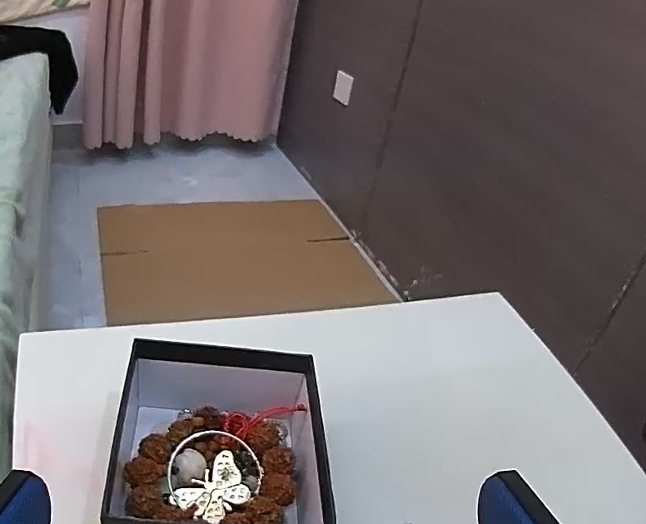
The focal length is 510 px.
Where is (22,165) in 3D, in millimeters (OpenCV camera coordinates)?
(-398, -141, 598)

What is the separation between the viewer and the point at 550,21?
0.78 m

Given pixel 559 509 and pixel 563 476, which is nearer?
pixel 559 509

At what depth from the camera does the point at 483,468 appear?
320mm

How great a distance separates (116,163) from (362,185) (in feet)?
2.67

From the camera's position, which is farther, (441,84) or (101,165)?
(101,165)

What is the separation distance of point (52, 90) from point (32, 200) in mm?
651

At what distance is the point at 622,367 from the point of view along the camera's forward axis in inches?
27.56

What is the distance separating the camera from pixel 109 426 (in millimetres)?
282

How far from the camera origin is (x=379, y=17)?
49.36 inches

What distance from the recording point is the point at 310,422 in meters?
0.26

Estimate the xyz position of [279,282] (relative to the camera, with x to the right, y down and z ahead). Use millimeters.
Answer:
(-103, 48, 1211)

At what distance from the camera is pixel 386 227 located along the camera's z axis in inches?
51.30

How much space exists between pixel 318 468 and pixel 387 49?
121.1 centimetres

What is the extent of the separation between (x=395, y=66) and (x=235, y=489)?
1.18 m

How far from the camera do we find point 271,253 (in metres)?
1.30

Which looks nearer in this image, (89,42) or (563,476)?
(563,476)

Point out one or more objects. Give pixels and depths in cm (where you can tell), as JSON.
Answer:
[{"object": "red cord", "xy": [269, 412]}, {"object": "pale butterfly pendant", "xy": [216, 489], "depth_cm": 23.9}]
